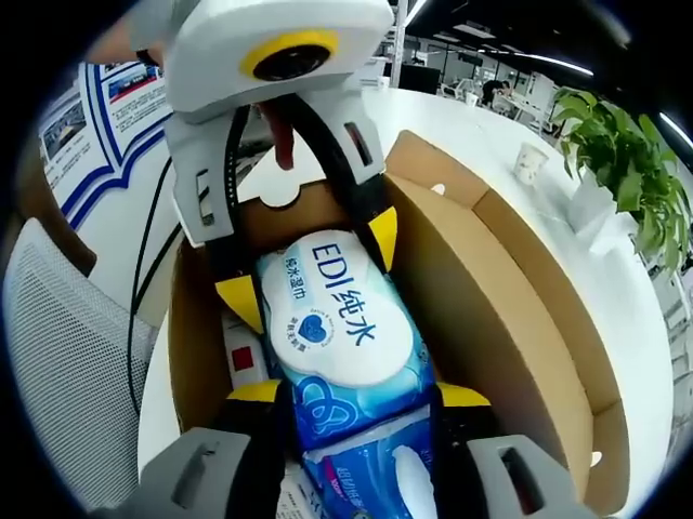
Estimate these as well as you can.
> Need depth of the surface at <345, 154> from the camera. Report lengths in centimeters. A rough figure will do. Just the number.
11
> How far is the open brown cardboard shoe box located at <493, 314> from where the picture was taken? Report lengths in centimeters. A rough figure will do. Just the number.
10
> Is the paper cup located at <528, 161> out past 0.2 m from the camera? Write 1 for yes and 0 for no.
1
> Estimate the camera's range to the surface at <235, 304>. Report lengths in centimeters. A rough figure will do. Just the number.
11
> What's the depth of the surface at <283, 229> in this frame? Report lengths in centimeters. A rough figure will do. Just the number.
16
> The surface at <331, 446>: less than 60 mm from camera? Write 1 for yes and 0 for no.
0
